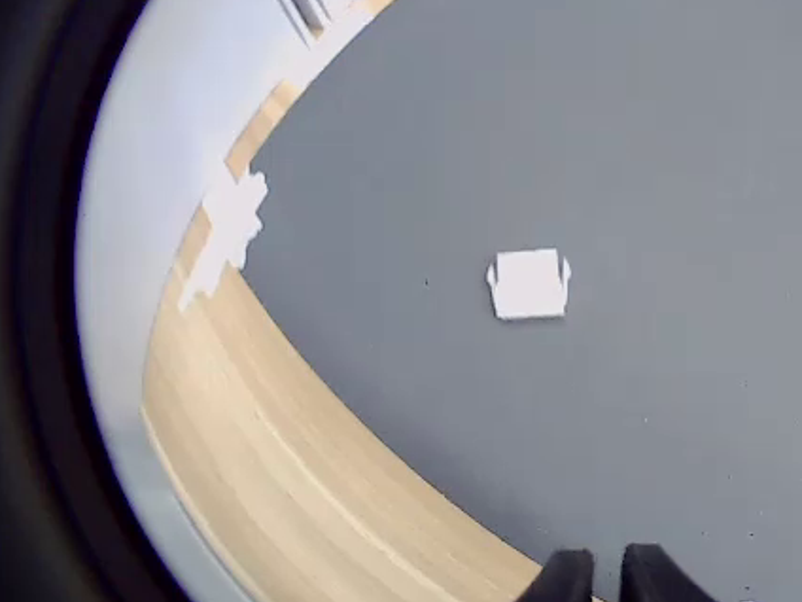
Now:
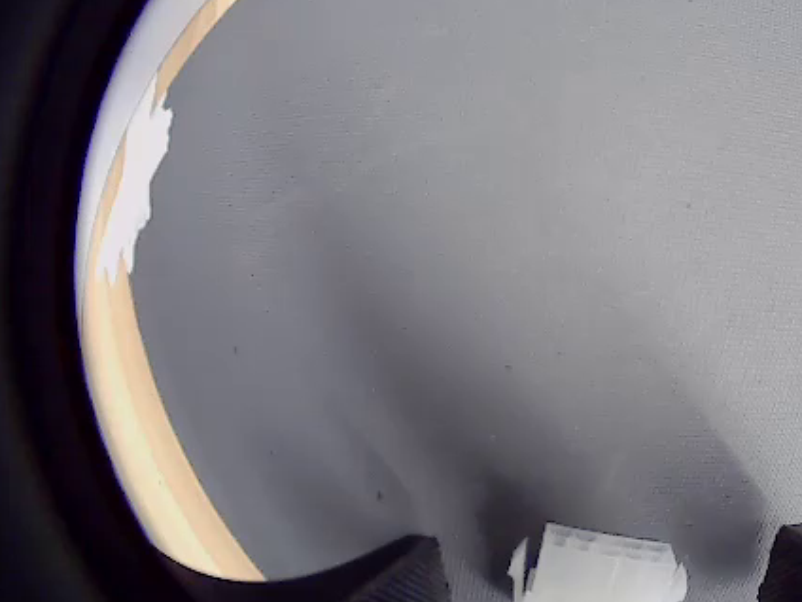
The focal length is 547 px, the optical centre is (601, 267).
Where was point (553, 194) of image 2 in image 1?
[472, 142]
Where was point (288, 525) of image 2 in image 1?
[374, 339]
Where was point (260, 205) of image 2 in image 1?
[350, 187]
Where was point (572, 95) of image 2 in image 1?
[471, 108]
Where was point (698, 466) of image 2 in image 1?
[555, 218]
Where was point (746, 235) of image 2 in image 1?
[546, 131]
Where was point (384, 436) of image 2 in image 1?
[425, 252]
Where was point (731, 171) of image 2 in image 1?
[534, 113]
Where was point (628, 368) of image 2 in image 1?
[514, 188]
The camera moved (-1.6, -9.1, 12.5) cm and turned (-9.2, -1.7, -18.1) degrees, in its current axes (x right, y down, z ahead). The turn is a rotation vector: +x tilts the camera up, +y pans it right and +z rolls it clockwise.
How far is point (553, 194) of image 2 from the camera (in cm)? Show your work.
Match in image 1: (472, 142)
Lens distortion: too large to triangulate
Estimated depth ~ 8.7 cm
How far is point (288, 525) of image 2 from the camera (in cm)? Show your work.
Match in image 1: (374, 339)
Lens distortion: too large to triangulate
Estimated depth ~ 8.0 cm
